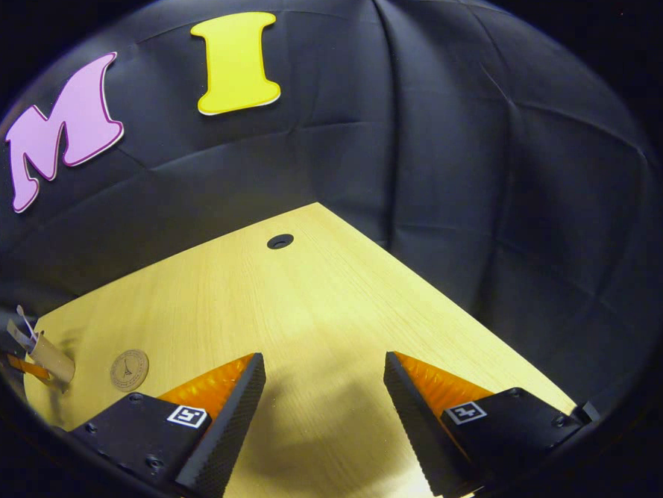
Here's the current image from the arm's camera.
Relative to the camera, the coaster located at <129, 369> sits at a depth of 19.8 centimetres.
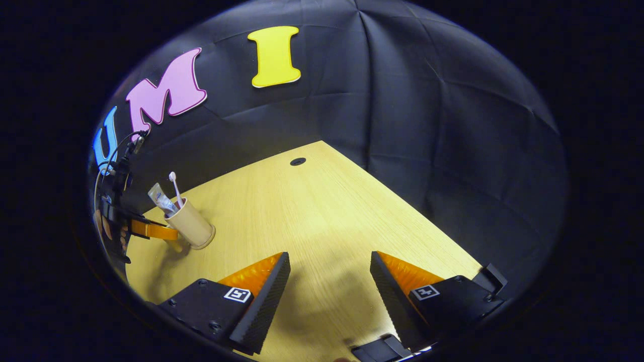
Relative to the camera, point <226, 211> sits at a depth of 35.4 centimetres.
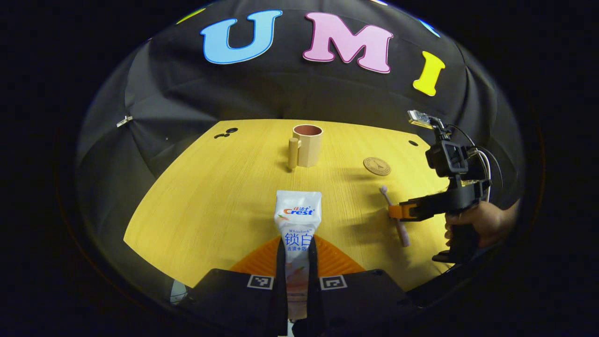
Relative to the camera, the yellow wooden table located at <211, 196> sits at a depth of 29.8 centimetres.
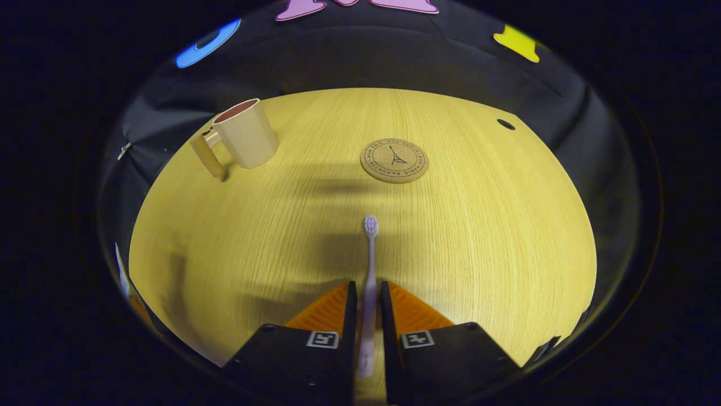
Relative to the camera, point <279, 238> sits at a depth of 18.0 centimetres.
